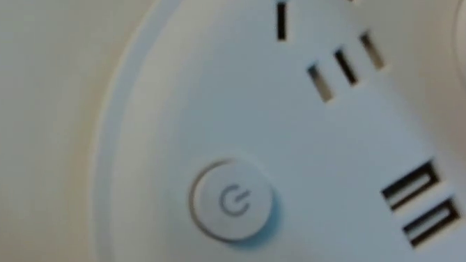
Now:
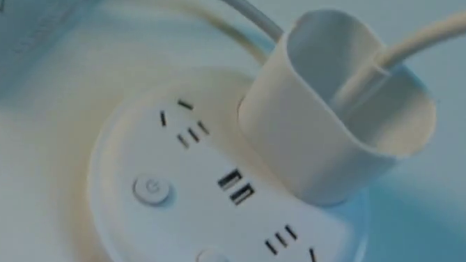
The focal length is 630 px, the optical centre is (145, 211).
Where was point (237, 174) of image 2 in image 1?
[428, 173]
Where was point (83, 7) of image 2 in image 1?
out of view
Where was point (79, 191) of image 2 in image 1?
[76, 145]
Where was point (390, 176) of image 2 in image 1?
out of view
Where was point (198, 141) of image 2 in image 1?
[355, 82]
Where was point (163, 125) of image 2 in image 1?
[280, 37]
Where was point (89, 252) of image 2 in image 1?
out of view
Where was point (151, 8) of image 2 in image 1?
out of view
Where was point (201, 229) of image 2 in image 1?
out of view
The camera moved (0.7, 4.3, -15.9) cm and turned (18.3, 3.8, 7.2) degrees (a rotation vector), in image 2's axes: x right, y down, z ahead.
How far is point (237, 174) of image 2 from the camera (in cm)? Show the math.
Match in image 1: (428, 173)
Lens distortion: small
Without the rotation = (428, 173) rotated by (-18.3, -3.8, -7.2) degrees = (391, 343)
Parallax in y = 343 - 174 = 169 px
Pixels from centre = 343 - 211 = 132 px
Depth = (focal length * move down - pixels from centre * move ahead) / parallax = (630 * 4.3 - 132 * (-15.9)) / 169 = (2709 - (-2098.8)) / 169 = 4807.8 / 169 = 28.4 cm
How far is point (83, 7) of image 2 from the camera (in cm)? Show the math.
Match in image 1: out of view, so can't triangulate
Depth by eye ≈ 32.8 cm
